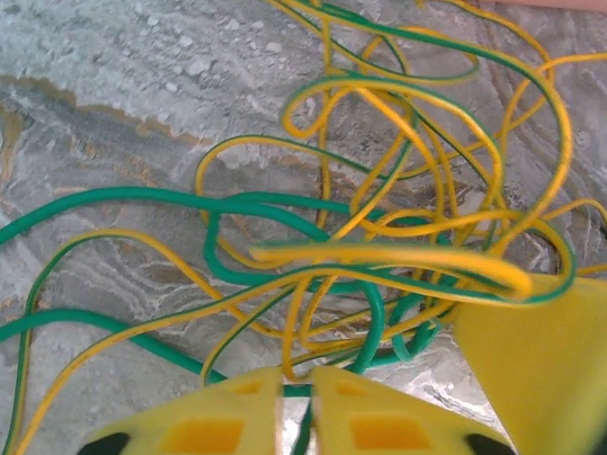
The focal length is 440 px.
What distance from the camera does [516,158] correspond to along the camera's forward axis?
0.147 m

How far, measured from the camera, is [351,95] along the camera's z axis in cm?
13.0

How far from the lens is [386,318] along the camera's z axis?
0.128 m

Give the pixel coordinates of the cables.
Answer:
(375, 255)

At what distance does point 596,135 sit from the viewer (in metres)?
0.158

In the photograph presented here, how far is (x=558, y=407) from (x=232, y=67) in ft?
0.350

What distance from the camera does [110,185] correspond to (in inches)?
4.32

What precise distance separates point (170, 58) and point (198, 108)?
0.015m

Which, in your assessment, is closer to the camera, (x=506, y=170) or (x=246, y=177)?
(x=246, y=177)

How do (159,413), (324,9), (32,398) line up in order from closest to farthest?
(159,413), (32,398), (324,9)

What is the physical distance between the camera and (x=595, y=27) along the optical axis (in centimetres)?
16.0

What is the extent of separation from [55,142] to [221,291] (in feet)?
0.182

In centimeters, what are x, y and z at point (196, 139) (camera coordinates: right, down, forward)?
(-2.9, -2.4, 11.7)

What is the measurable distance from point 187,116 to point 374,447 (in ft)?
0.294

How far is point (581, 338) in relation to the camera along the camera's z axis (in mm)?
72

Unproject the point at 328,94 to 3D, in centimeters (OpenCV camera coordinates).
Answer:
(0.7, -3.9, 12.8)

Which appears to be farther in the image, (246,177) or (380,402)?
(246,177)

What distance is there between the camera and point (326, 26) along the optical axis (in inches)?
5.09
